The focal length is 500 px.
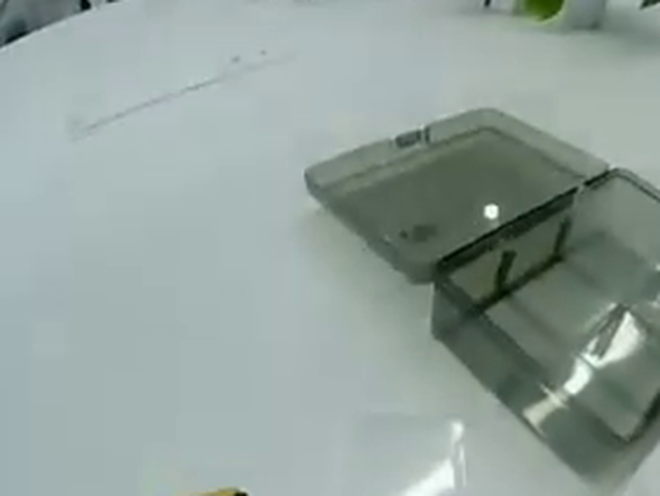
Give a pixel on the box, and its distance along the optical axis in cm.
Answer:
(595, 307), 24.7 cm

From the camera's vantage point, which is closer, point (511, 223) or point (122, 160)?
point (511, 223)

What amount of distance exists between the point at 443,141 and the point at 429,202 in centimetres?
7.4

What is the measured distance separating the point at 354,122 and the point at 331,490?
0.986 feet

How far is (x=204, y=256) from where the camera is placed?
11.91 inches

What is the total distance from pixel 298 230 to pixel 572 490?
21.7 cm

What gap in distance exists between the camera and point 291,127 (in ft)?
1.338

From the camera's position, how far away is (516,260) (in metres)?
0.255

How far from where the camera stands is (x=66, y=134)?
45.0cm

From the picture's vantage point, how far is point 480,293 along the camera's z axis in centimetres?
25.0

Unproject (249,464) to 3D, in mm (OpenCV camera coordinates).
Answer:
(-40, 94, 204)

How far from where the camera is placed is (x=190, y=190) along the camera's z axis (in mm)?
354

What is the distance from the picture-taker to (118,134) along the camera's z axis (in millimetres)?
433

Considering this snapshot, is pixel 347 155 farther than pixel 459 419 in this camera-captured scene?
Yes

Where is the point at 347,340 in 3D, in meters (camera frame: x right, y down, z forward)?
(0.008, 0.047, 0.248)

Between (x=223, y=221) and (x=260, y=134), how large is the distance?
11.0cm

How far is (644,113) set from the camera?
423 millimetres

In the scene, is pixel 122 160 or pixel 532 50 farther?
pixel 532 50
